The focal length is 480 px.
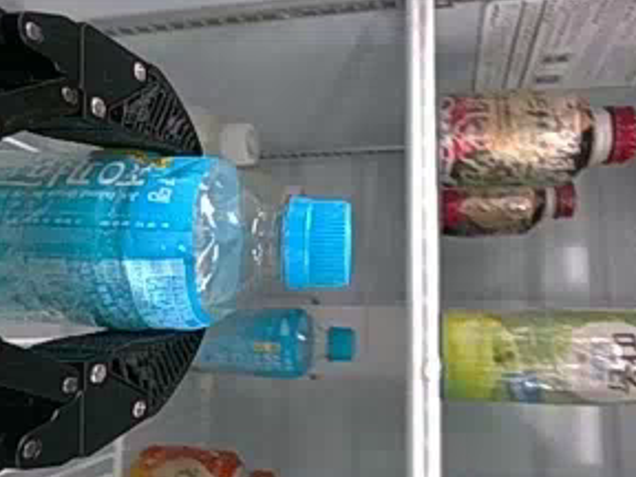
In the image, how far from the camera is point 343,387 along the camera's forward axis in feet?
1.912

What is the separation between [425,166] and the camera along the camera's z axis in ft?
0.823

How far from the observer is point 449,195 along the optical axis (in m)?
0.438

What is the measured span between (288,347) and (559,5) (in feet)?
1.088

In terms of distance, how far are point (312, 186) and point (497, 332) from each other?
0.391m

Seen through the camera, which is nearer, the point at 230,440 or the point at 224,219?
the point at 224,219

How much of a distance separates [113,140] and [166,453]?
385 mm

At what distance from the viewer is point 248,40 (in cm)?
37.2

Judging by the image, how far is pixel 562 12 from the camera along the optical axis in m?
0.312

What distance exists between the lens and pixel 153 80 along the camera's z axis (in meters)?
0.160

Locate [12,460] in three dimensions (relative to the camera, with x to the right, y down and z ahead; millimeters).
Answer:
(-64, 46, 105)

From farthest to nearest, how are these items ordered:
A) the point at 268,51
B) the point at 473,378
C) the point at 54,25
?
the point at 268,51 > the point at 473,378 > the point at 54,25

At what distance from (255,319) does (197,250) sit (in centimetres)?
29.8

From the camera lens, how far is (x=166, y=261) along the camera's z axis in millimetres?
146

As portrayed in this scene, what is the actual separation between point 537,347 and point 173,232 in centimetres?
22.0

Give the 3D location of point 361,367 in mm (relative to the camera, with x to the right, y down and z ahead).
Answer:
(52, 155, 572)

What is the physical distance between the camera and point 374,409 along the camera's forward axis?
0.569m

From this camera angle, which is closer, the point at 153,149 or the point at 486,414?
the point at 153,149

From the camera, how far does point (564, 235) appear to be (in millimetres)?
549

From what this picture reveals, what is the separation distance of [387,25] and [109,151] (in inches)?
9.59

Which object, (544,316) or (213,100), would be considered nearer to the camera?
(544,316)

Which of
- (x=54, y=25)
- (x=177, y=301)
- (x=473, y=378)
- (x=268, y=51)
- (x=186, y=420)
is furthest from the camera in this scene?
(x=186, y=420)

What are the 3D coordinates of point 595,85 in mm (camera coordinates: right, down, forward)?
(245, -136, 403)
